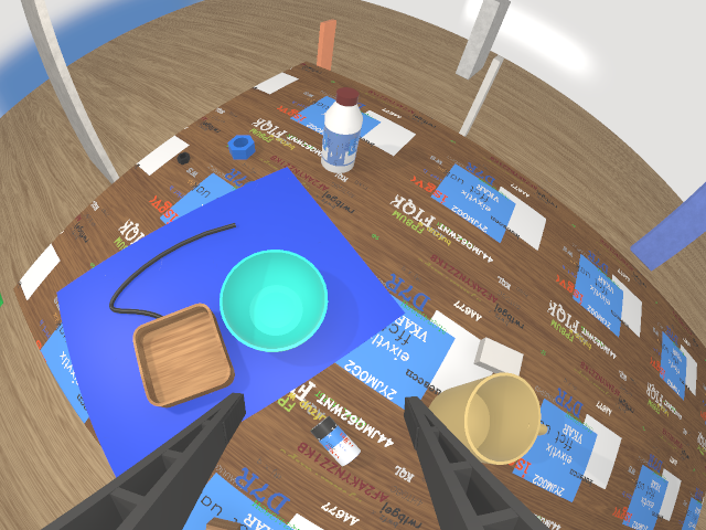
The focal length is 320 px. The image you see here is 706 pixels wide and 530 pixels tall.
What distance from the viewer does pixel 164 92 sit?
75.33 inches

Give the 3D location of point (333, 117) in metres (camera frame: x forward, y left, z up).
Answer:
(0.391, 0.026, 0.198)

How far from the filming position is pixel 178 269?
0.36m

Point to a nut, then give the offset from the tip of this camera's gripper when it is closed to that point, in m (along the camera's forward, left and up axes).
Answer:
(242, 151), offset (0.327, 0.160, 0.237)

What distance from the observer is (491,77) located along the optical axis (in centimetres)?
152.8

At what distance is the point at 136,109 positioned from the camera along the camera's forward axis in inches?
70.39

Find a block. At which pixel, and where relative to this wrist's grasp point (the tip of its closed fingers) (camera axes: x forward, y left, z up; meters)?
[498, 358], offset (0.225, -0.191, -0.054)

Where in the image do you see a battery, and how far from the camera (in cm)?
(335, 441), 27.6 cm

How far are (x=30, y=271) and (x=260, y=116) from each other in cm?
49.4

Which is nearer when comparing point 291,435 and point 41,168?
point 291,435

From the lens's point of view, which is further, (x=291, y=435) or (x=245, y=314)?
(x=245, y=314)

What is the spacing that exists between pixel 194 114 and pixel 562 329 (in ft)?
7.47

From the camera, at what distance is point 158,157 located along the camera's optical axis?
448mm

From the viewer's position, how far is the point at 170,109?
1.81m

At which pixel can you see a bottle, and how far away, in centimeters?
[341,131], 40.3 centimeters

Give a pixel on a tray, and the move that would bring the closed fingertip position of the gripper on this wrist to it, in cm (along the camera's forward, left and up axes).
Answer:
(182, 357), offset (18.8, 18.0, -4.4)

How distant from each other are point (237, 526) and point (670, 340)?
0.83 metres

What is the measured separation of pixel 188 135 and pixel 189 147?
0.122ft

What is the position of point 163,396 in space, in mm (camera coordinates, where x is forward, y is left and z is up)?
(285, 210, -146)

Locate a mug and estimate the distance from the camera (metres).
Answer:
[492, 416], 0.319 metres

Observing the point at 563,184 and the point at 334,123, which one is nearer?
the point at 334,123

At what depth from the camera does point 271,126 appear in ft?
1.68

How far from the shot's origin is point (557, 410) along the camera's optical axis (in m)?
0.34
